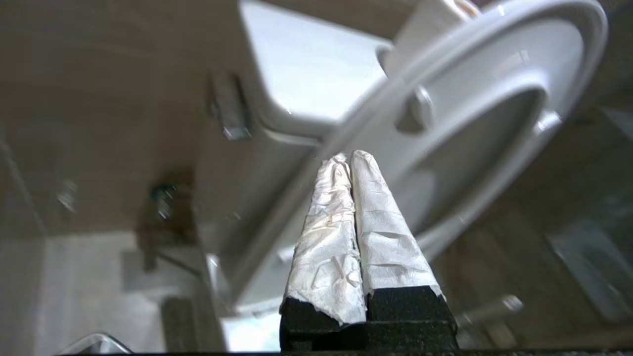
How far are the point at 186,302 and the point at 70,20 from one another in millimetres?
664

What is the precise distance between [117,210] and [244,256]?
0.54 meters

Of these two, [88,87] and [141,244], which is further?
[141,244]

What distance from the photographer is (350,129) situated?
0.27m

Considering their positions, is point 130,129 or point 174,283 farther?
point 174,283

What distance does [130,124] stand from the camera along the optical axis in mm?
555

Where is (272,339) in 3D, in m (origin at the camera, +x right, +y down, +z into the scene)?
(-0.066, 0.229, 0.473)

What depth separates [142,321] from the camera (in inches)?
30.16

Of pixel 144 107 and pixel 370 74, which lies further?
pixel 144 107

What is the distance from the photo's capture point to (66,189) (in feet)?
2.15

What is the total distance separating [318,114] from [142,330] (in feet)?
2.45

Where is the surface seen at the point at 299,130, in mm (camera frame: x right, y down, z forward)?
(-16, -48, 288)

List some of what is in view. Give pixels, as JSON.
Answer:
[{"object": "raised seat", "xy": [494, 124]}]

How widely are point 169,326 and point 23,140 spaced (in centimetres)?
50.5

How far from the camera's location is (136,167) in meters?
0.65

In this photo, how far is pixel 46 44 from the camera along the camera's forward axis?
41.6 cm

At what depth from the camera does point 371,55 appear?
15.94 inches

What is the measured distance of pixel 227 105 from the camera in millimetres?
298
